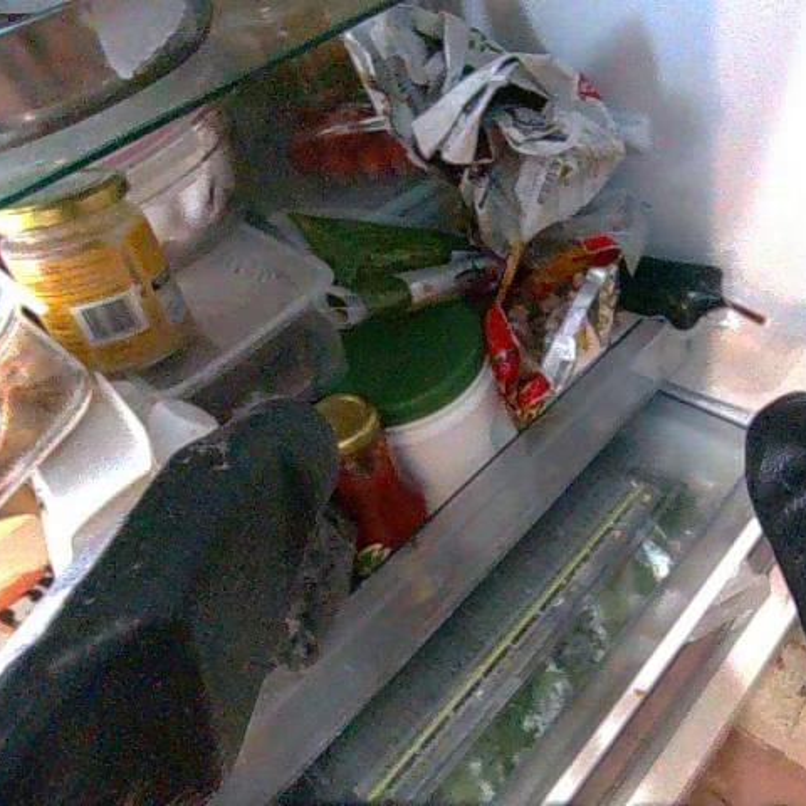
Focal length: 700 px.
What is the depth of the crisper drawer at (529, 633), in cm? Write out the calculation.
Physical span ≈ 13.5 cm
Edge pixels: (478, 586), (625, 721)
Span in pixels = √((625 − 478)² + (721 − 586)²) = 200 px
Distance = focal length × physical span / span in pixels = 700 × 13.5 / 200 = 47.2 cm
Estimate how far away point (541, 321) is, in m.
0.436
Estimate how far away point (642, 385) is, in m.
0.544
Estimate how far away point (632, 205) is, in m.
0.446
